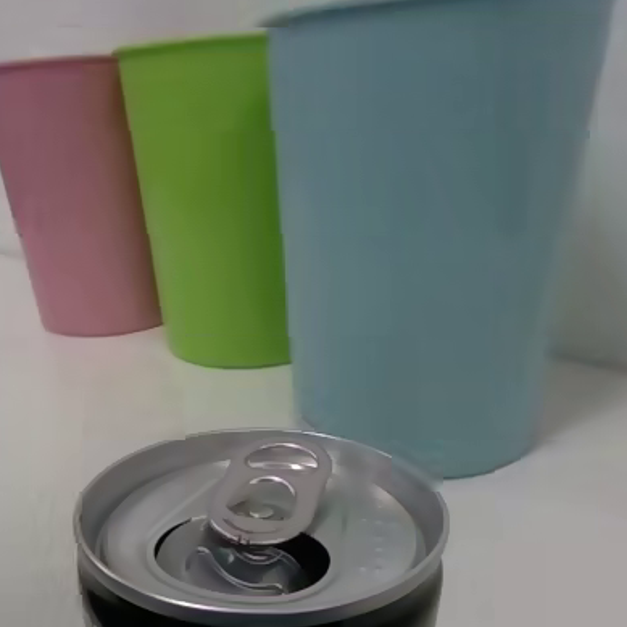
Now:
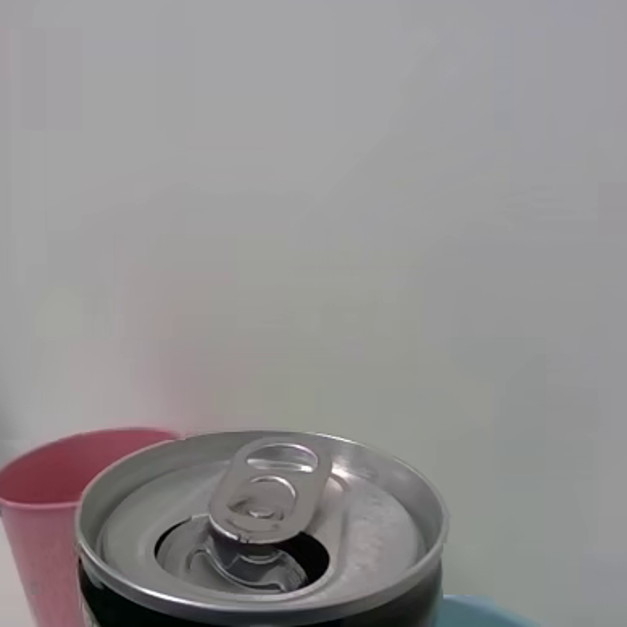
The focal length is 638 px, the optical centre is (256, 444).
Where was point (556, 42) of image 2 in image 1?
out of view
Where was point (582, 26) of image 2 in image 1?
out of view
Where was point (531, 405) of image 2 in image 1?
out of view
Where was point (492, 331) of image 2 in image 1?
out of view
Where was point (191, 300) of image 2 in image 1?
out of view
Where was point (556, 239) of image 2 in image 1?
out of view
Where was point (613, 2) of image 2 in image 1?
out of view
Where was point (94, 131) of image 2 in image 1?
out of view
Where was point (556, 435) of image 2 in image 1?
out of view
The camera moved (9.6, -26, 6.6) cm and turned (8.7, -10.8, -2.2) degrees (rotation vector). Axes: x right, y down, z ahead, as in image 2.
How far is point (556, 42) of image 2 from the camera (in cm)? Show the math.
Match in image 1: out of view, so can't triangulate
Estimated depth ≈ 25.9 cm
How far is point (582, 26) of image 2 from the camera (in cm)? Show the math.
Match in image 1: out of view, so can't triangulate
Estimated depth ≈ 25.0 cm
